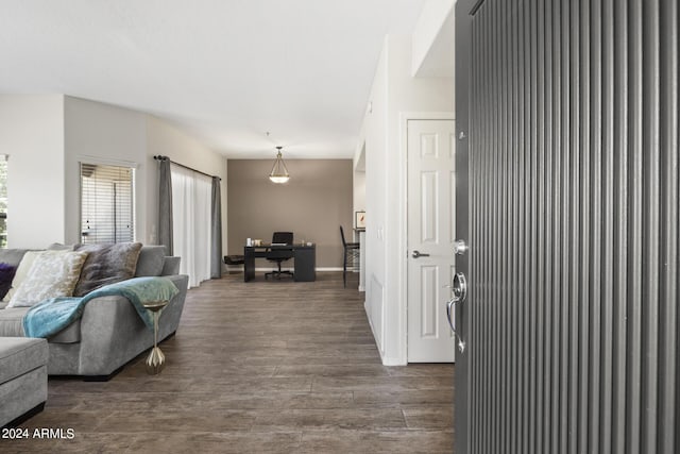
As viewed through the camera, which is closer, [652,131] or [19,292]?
[652,131]

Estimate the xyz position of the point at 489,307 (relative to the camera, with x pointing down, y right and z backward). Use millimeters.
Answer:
(220, 407, -1042)

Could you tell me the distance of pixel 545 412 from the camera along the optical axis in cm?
77

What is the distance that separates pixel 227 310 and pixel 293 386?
2.65 m

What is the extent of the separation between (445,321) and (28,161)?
5.02 meters

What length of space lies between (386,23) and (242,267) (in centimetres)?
724

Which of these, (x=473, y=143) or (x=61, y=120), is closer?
(x=473, y=143)

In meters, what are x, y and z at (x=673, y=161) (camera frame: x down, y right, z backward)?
(-0.09, 0.44, -0.50)

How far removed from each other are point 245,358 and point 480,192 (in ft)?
9.05

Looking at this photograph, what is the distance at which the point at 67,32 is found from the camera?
10.3ft

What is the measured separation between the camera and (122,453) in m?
1.94

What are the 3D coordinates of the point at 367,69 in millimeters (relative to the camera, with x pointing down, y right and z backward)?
(-1593, 274, -3867)

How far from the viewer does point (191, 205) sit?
6988 millimetres

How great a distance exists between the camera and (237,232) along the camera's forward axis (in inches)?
363

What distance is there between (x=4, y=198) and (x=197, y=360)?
3504 millimetres

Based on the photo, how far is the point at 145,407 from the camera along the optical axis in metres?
2.41

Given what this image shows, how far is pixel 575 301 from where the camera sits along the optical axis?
0.68m

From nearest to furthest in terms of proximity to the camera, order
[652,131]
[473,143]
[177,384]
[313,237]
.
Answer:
[652,131] → [473,143] → [177,384] → [313,237]

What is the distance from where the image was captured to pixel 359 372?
2.95 m

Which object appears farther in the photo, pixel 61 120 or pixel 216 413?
pixel 61 120

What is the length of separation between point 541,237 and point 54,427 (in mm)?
2713

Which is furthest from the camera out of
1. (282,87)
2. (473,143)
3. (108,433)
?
(282,87)

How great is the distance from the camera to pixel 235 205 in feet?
30.2
